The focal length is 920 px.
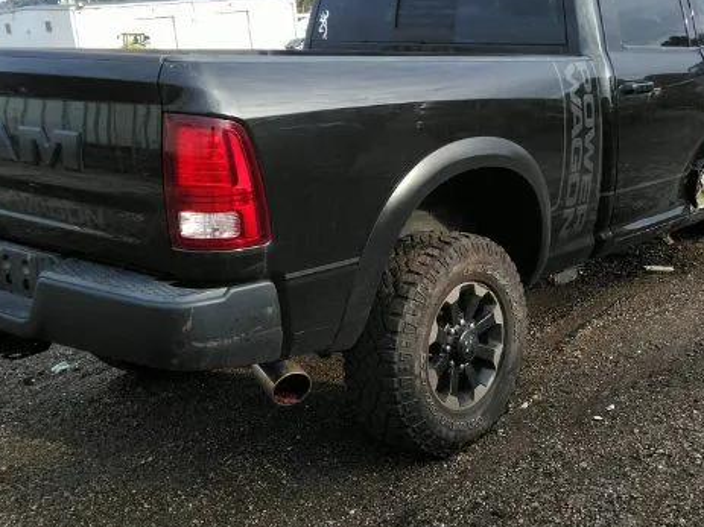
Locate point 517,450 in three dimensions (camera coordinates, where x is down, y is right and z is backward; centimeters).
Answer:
(71, 63, -345)

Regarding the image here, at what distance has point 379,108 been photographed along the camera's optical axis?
2884 millimetres

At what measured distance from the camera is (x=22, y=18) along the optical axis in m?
51.0

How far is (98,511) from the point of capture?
10.9ft

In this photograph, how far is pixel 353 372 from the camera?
318 cm

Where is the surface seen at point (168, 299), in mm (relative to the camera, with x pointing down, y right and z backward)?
(99, -502, -2619)

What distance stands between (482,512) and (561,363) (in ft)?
4.41

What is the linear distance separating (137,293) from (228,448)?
1.21 metres

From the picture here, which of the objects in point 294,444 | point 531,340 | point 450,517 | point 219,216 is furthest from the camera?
point 531,340

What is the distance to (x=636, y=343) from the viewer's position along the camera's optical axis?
4.38 metres

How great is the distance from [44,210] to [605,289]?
333cm

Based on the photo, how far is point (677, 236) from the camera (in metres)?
6.26

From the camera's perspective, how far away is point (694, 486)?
3.05 metres

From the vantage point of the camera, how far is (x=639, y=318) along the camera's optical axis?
4.73 m

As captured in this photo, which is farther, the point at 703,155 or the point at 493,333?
the point at 703,155

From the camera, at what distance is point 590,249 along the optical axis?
4.02 meters

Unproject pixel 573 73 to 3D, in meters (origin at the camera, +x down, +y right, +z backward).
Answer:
(-0.78, 0.91, -3.65)

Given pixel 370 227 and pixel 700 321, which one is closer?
pixel 370 227

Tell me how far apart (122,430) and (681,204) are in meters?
2.90

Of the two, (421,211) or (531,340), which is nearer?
(421,211)

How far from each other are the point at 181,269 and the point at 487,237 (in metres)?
1.44

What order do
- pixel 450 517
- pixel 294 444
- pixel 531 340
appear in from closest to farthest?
pixel 450 517
pixel 294 444
pixel 531 340

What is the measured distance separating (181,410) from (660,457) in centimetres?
202
